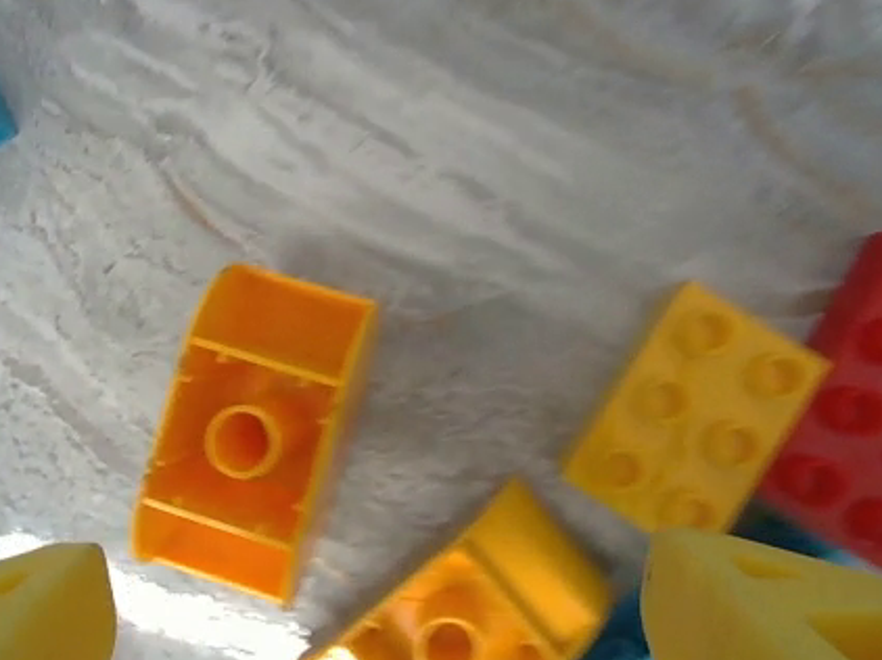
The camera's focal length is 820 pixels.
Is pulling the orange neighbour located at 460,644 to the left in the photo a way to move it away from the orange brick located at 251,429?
no
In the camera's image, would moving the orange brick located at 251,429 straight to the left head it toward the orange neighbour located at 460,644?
no
